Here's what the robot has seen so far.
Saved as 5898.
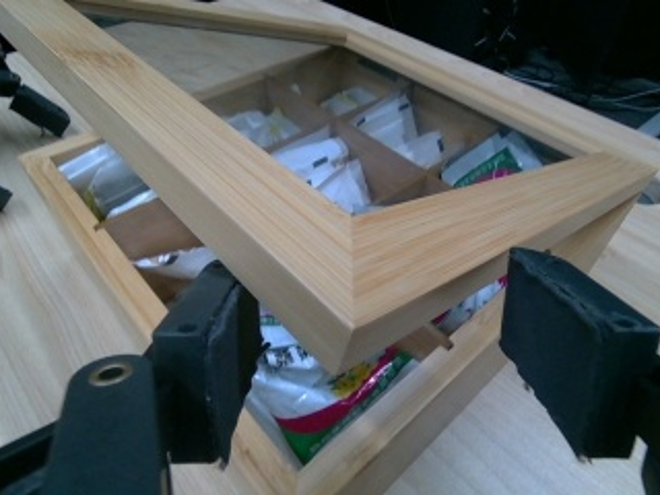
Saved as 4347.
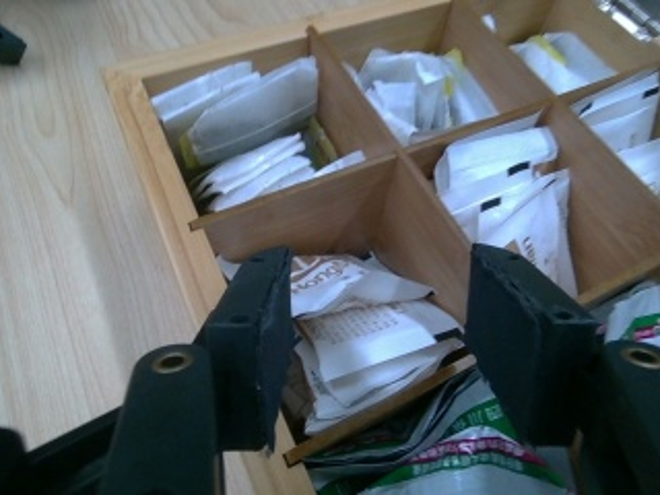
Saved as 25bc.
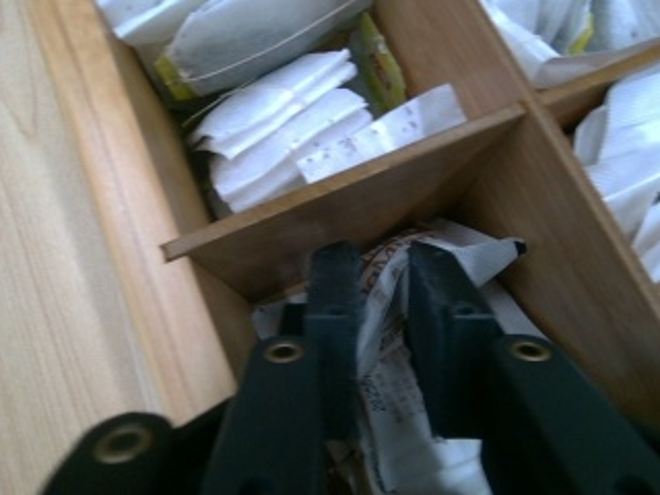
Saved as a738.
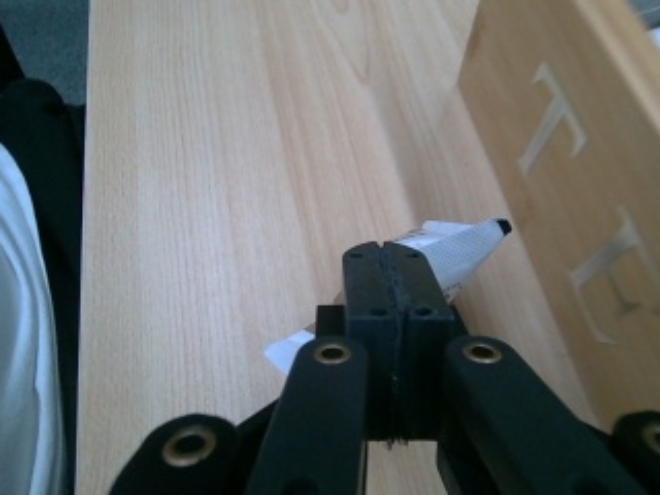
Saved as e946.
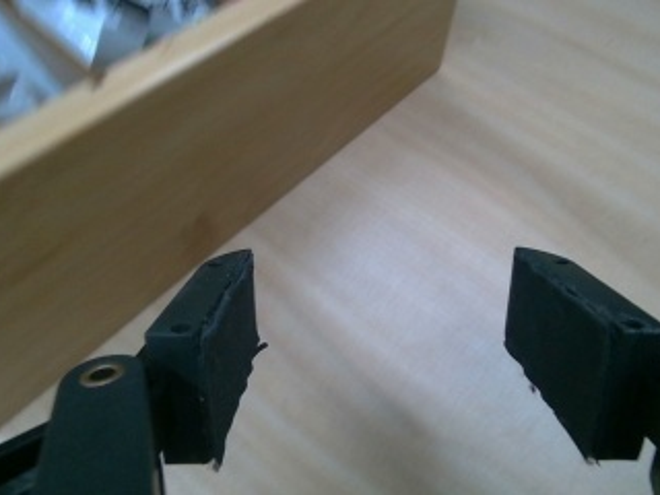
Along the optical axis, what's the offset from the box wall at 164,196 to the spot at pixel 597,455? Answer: -60 mm
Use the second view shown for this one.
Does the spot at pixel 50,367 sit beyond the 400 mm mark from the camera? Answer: no
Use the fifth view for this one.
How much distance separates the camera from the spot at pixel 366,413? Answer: 137 mm
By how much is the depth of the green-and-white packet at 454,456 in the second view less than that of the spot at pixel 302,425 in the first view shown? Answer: 52 mm
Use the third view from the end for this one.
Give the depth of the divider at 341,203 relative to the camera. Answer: 85 mm
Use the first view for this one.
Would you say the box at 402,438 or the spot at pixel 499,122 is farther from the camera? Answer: the spot at pixel 499,122
